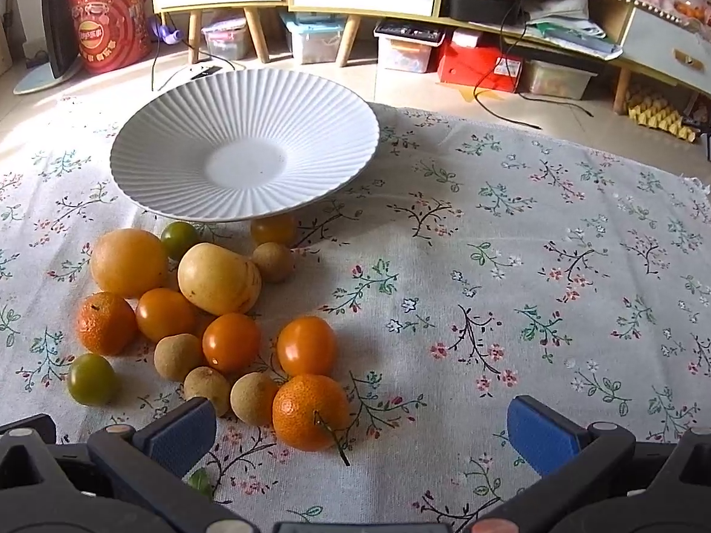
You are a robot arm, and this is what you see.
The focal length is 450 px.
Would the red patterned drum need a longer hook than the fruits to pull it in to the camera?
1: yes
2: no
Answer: 1
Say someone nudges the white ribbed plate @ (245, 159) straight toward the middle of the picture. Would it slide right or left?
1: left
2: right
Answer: 2
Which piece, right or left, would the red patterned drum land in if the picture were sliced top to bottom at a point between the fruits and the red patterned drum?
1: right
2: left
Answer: 2
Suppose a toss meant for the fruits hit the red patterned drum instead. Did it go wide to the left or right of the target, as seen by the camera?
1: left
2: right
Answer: 1
